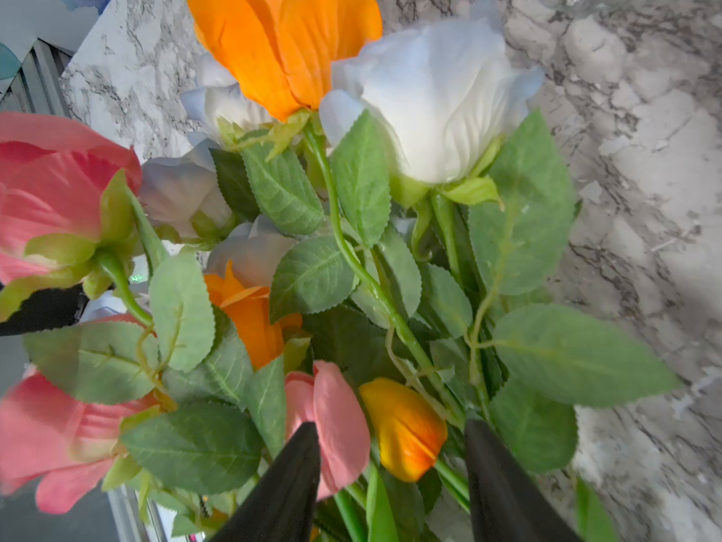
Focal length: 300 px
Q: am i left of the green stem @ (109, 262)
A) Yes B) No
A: B
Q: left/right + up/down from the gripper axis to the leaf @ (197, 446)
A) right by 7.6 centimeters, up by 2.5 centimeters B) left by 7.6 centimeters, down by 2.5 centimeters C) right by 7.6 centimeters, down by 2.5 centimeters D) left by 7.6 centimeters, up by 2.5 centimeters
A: B
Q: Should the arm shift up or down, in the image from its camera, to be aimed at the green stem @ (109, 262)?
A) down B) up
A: B
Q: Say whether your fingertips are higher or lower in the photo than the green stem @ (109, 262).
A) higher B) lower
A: B
